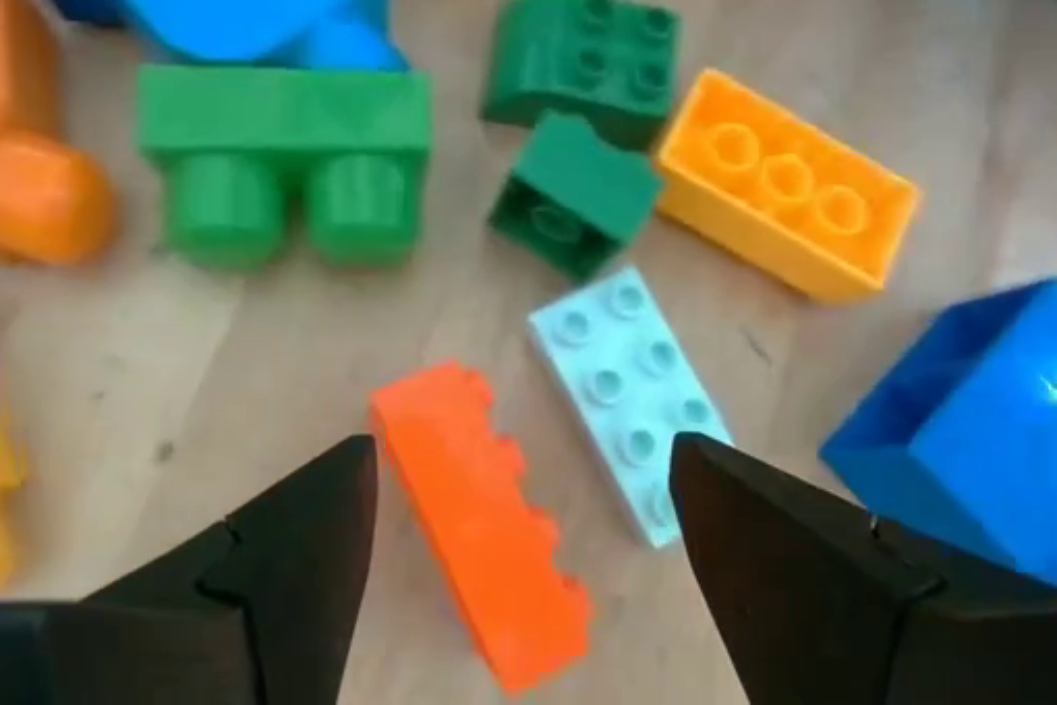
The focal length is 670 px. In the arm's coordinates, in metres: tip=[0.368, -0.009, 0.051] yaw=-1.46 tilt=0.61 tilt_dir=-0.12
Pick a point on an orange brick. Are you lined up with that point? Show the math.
Orange brick: pixel (477, 519)
Going straight down, the gripper lands at: (483, 466)
Error right in the image ≈ -0.001 m
Error up in the image ≈ -0.011 m
Image right, in the arm's axes = (cos(yaw), sin(yaw)) = (cos(-1.46), sin(-1.46)) = (0.111, -0.994)
Image up, in the arm's axes = (-sin(yaw), cos(yaw)) = (0.994, 0.111)
Move = error right · image right + error up · image up = -0.001 · (0.111, -0.994) + (-0.011) · (0.994, 0.111) = (-0.011, 0.000) m
Goal = tip + move = (0.368, -0.009) + (-0.011, 0.000) = (0.357, -0.009) m
Distance to move = √((-0.011)² + 0.000²) = 0.011 m
Lined up (within 0.02 m)? 0.011 < 0.02, so yes
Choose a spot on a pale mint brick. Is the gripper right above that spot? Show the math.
Pale mint brick: pixel (639, 397)
Going straight down, the gripper lands at: (483, 466)
Error right in the image ≈ 0.042 m
Error up in the image ≈ 0.017 m
Image right, in the arm's axes = (cos(yaw), sin(yaw)) = (cos(-1.46), sin(-1.46)) = (0.111, -0.994)
Image up, in the arm's axes = (-sin(yaw), cos(yaw)) = (0.994, 0.111)
Move = error right · image right + error up · image up = 0.042 · (0.111, -0.994) + 0.017 · (0.994, 0.111) = (0.022, -0.040) m
Goal = tip + move = (0.368, -0.009) + (0.022, -0.040) = (0.390, -0.049) m
Distance to move = √(0.022² + (-0.040)²) = 0.046 m
Lined up (within 0.02 m)? 0.046 ≥ 0.02, so no
